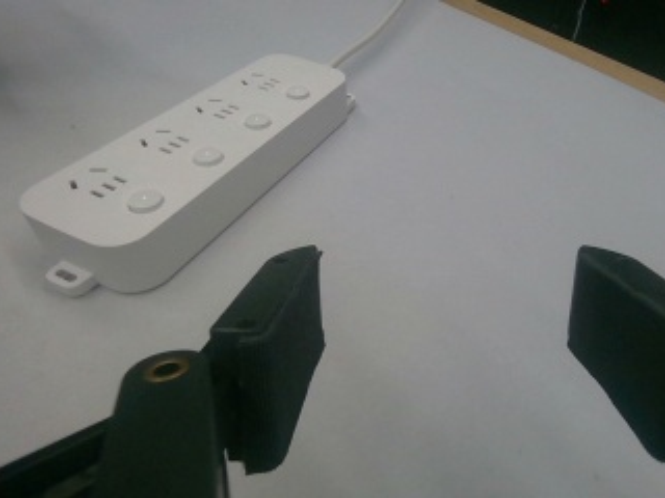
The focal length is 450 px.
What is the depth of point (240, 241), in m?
0.240
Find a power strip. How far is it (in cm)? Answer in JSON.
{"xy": [125, 212], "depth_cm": 20.3}
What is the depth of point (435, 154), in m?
0.316
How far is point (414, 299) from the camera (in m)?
0.224
